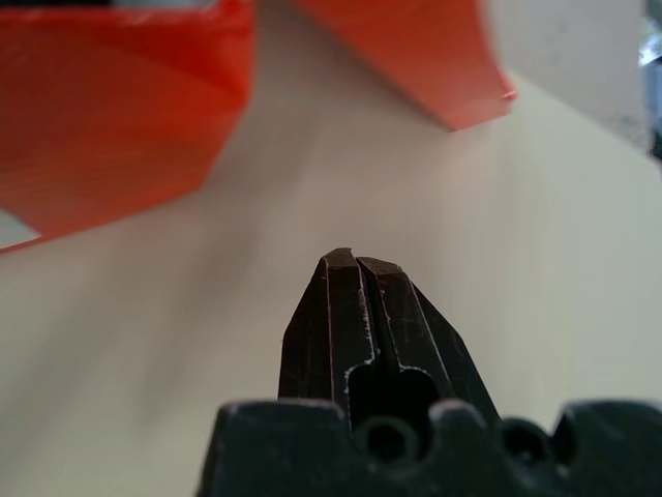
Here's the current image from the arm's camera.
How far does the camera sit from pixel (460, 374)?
About 2.4 in.
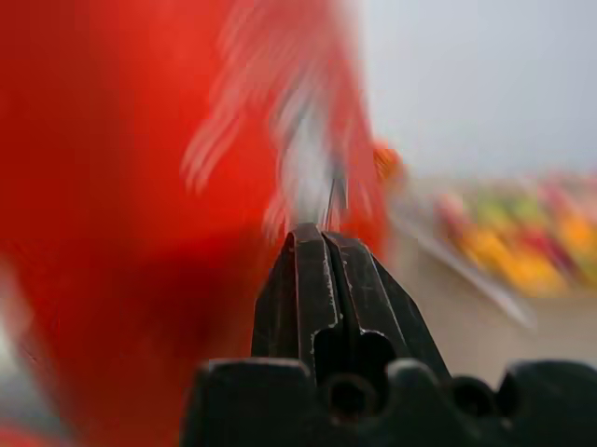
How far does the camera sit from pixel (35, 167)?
About 4.9 in.
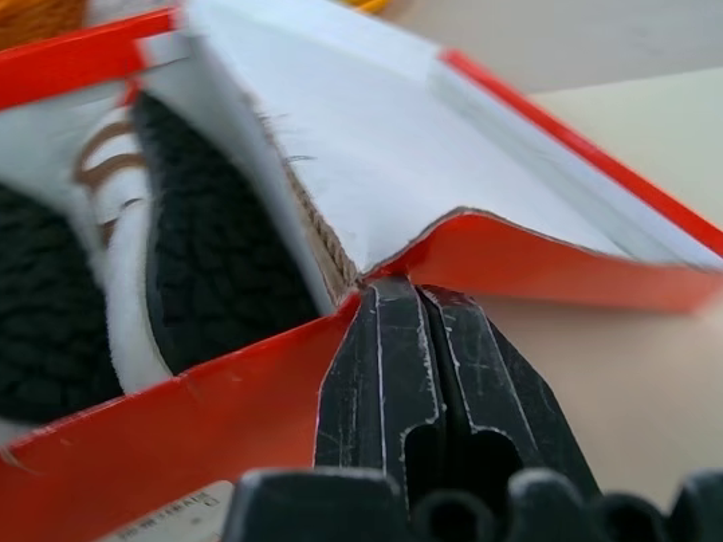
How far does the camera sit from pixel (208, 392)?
About 4.0 in.
